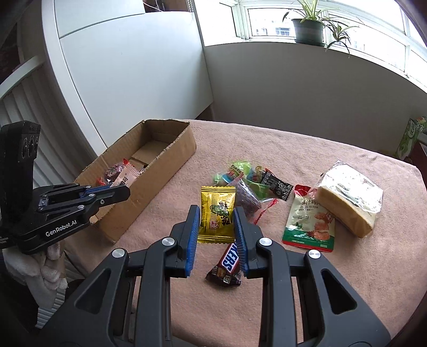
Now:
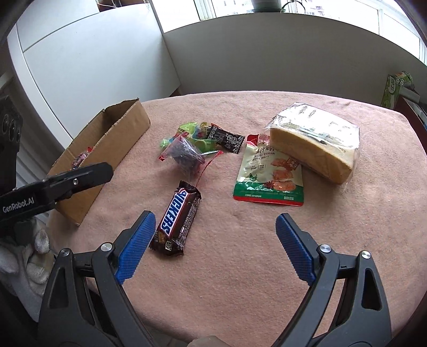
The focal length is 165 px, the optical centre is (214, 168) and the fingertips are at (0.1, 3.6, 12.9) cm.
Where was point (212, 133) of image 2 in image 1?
[266, 179]
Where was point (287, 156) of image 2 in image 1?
[327, 211]
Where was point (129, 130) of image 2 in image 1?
[178, 155]
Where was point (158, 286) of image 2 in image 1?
[211, 311]
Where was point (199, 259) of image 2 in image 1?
[251, 291]
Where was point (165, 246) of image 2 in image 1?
[223, 280]
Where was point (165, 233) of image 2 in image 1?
[226, 270]
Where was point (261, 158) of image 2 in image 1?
[307, 209]
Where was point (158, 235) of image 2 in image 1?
[217, 270]
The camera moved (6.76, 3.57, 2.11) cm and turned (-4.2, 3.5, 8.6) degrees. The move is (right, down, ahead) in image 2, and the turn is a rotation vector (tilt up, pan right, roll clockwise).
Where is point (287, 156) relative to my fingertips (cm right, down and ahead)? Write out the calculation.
Match in image 1: (327, 211)
Lens distortion: too large to triangulate
Depth ≈ 17.7 cm
Right of the camera ≈ 8.5 cm
Down from the camera ≈ -1.4 cm
Offset = (right, down, depth) - fingertips = (8.5, -1.4, 17.7) - (0.1, 3.6, 12.9) = (8.4, -5.0, 4.8) cm
Between the fingers? no
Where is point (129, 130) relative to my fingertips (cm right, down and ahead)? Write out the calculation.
Match in image 1: (178, 155)
Lens distortion: too large to triangulate
Depth ≈ 26.7 cm
Right of the camera ≈ -15.5 cm
Down from the camera ≈ -7.0 cm
Offset = (right, down, depth) - fingertips = (-15.5, -7.0, 26.7) - (0.1, 3.6, 12.9) = (-15.6, -10.6, 13.8) cm
Between the fingers? no
